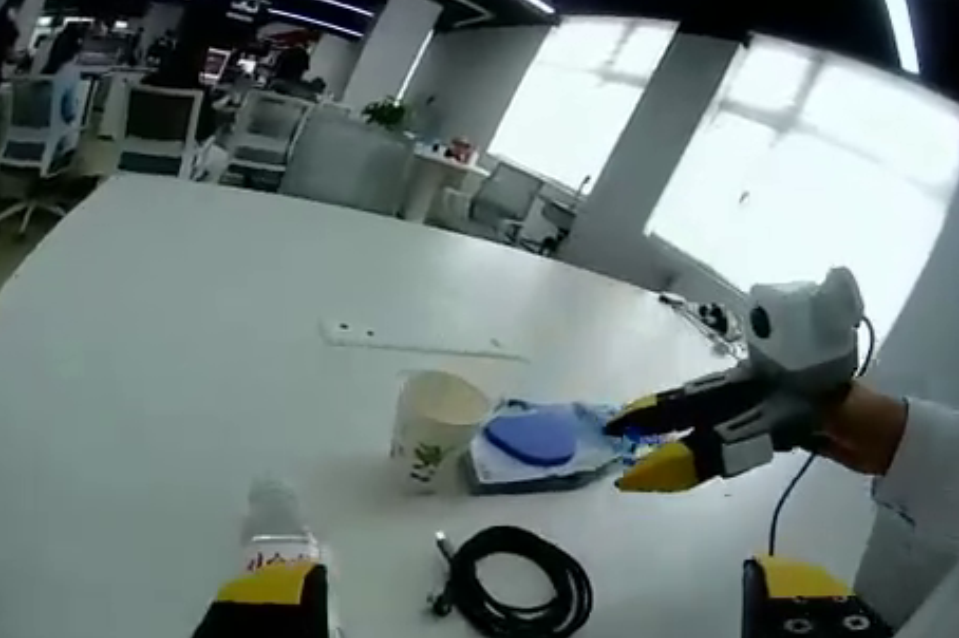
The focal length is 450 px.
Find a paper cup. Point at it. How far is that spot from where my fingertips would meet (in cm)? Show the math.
Where the fingertips would meet: pixel (527, 542), depth ≈ 12.4 cm
Paper cup: pixel (434, 434), depth ≈ 31.3 cm
Forward = object depth - fingertip depth = 31.3 - 12.4 = 18.9 cm
Right of the fingertips ≈ -7.1 cm
Down from the fingertips ≈ -0.5 cm
Distance = sqrt(forward^2 + right^2 + down^2) = sqrt(18.9^2 + (-7.1)^2 + (-0.5)^2) = 20.2 cm
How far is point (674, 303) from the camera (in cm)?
174.3
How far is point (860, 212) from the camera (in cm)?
186.7
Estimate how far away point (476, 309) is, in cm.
73.6
